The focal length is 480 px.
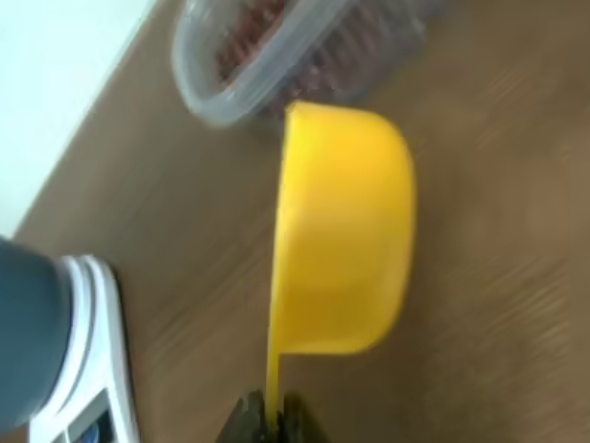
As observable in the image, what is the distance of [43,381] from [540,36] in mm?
382

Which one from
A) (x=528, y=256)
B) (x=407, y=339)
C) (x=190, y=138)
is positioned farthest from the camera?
(x=190, y=138)

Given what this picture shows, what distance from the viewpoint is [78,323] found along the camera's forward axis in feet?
1.222

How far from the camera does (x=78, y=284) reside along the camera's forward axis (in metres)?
0.393

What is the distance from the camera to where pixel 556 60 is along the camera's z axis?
0.201 meters

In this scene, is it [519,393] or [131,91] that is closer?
[519,393]

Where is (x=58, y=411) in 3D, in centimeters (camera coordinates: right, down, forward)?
(-19.2, 15.4, 37.9)

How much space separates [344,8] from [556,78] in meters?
0.091

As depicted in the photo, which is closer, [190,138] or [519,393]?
[519,393]

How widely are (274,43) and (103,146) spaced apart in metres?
0.406

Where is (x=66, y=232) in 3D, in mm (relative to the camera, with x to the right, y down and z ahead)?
(-273, 13, 565)

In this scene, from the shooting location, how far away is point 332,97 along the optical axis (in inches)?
10.16

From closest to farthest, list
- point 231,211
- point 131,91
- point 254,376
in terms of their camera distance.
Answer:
point 254,376 → point 231,211 → point 131,91

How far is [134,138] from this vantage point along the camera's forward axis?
498 mm

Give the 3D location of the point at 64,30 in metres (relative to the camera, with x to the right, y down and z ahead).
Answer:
(-0.270, -0.223, 0.560)

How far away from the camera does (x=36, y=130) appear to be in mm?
636

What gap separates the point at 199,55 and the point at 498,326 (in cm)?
22.1

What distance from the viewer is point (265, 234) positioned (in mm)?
301

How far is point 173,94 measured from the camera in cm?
45.9

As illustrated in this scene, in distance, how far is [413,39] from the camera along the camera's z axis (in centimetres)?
25.3

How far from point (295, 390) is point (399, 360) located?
64 mm

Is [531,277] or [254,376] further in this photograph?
[254,376]

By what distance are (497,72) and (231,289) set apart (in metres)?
0.194
